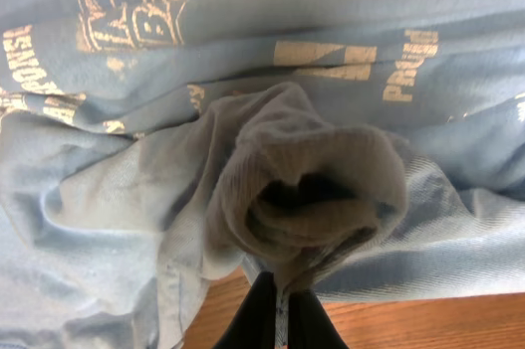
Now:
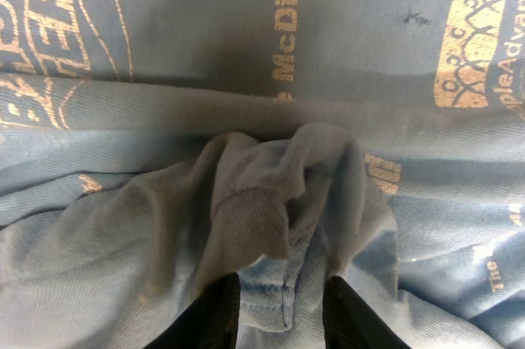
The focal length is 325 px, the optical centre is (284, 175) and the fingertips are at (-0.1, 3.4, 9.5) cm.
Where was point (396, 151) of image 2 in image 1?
[430, 16]
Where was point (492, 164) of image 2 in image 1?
[520, 12]
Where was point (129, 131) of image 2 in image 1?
[224, 41]
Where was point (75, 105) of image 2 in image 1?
[186, 17]
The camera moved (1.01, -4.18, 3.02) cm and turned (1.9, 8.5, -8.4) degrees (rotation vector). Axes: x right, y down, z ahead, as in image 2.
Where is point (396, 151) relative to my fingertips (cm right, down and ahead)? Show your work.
Match in image 1: (430, 16)
Lens distortion: small
Without the rotation = (430, 16) rotated by (-1.9, -8.5, 8.4) degrees = (393, 56)
Parallax in y = 56 - 151 = -95 px
Pixels from centre = 56 - 175 = -119 px
Depth = (focal length · move down - pixels from centre · move ahead) / parallax = (325 · (-4.18) - (-119) · 3.02) / (-95) = (-1358.5 - (-359.38)) / (-95) = -999.12 / (-95) = 10.5 cm
Right of the camera = (x - centre x) · depth / focal length = (396 - 284) · 10.5 / 325 = 3.6 cm
Down from the camera = (y - centre y) · depth / focal length = (151 - 175) · 10.5 / 325 = -0.8 cm
Offset = (right, down, depth) - fingertips = (3.6, -0.8, 10.5) - (-0.1, 3.4, 9.5) = (3.7, -4.2, 1.0) cm
Between the fingers? no
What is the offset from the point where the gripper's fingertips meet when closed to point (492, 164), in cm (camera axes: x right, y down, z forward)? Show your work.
Match in image 1: (520, 12)
Lens distortion: small
Without the rotation = (520, 12) rotated by (-1.9, -8.5, 8.4) degrees = (468, 68)
Parallax in y = 68 - 164 = -96 px
Pixels from centre = 68 - 175 = -107 px
Depth = (focal length · move down - pixels from centre · move ahead) / parallax = (325 · (-4.18) - (-107) · 3.02) / (-96) = (-1358.5 - (-323.14)) / (-96) = -1035.36 / (-96) = 10.8 cm
Right of the camera = (x - centre x) · depth / focal length = (492 - 284) · 10.8 / 325 = 6.9 cm
Down from the camera = (y - centre y) · depth / focal length = (164 - 175) · 10.8 / 325 = -0.4 cm
Offset = (right, down, depth) - fingertips = (6.9, -0.4, 10.8) - (-0.1, 3.4, 9.5) = (7.0, -3.8, 1.3) cm
Between the fingers? no
